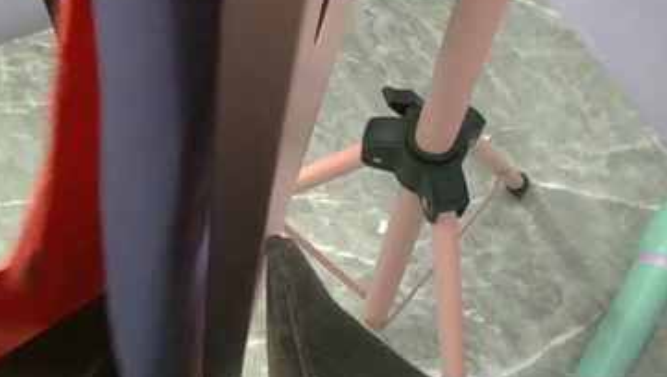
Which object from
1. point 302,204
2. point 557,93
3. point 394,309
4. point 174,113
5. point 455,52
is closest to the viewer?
point 174,113

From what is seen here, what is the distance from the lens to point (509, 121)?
747mm

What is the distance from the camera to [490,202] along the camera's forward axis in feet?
2.312

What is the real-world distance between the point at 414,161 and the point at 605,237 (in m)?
0.358

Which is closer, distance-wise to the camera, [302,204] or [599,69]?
[302,204]

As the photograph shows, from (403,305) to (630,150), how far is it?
0.288 metres

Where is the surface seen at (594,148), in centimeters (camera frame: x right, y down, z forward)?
(23.0, -3.6, 73.8)

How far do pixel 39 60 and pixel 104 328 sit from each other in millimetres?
712

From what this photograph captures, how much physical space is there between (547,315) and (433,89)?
35.1 centimetres

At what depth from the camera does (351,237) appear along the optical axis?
2.225 ft

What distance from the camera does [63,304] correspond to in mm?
102

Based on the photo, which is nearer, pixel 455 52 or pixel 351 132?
pixel 455 52

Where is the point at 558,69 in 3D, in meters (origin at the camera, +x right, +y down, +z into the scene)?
(0.212, -0.114, 0.780)

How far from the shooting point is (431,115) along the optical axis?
0.374 meters

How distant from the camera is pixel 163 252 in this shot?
0.090m

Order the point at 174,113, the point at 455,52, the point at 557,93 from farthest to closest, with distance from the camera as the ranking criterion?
the point at 557,93 > the point at 455,52 > the point at 174,113

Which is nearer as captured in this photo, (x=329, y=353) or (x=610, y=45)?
(x=329, y=353)

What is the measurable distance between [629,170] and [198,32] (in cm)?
70.8

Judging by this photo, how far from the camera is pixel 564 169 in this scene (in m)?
0.725

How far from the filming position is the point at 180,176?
0.280 feet

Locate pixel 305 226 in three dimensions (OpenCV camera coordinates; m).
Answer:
(-0.025, 0.031, 0.677)

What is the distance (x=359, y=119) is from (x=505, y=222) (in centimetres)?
15.7

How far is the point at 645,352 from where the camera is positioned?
651mm
